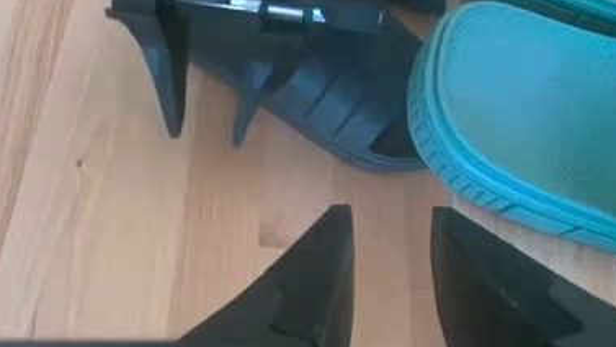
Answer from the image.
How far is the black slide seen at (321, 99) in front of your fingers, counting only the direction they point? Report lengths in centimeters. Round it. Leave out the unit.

21

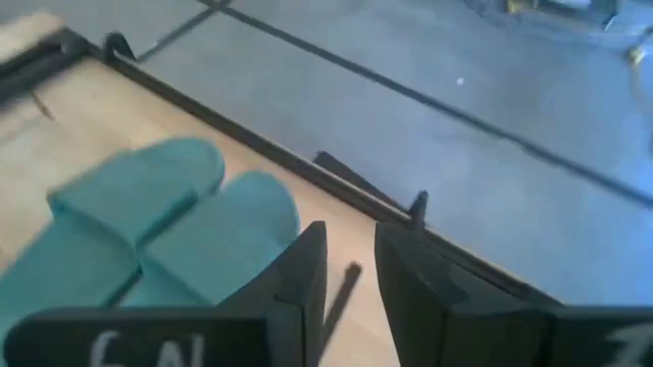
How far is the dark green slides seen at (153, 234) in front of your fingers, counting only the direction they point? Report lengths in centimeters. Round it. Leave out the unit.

15

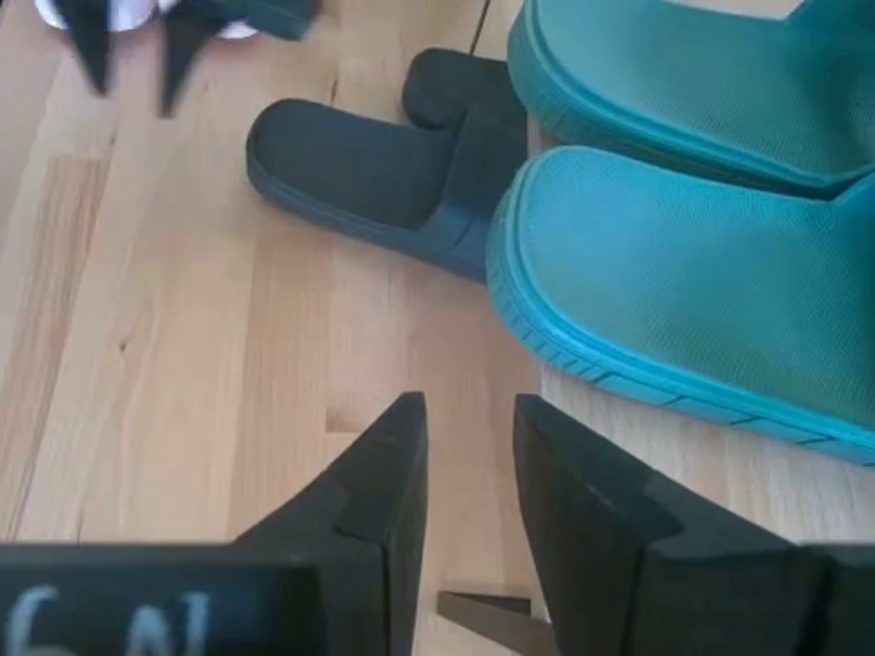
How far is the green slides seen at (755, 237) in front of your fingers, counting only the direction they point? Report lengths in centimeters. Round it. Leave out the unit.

10

